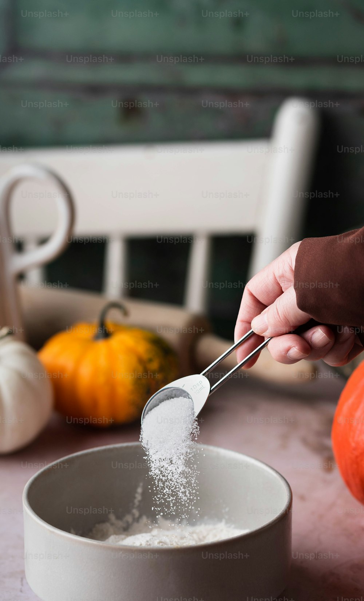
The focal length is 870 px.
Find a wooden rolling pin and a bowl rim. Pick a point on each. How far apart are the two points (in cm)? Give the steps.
Wooden rolling pin: at (149, 318), depth ≈ 94.5 cm
Bowl rim: at (142, 547), depth ≈ 47.6 cm
Gap across the image ≈ 11.7 cm
Depth gap = 94.5 - 47.6 = 46.9 cm
Total distance = √(gap across the image² + depth gap²) = √(11.7² + 46.9²) = 48.3 cm
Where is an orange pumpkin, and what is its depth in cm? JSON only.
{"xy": [106, 370], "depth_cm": 79.7}
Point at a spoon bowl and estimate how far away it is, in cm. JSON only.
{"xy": [182, 389], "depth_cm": 61.2}
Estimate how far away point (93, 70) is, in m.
1.223
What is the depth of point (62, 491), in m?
0.579
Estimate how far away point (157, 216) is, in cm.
119.2
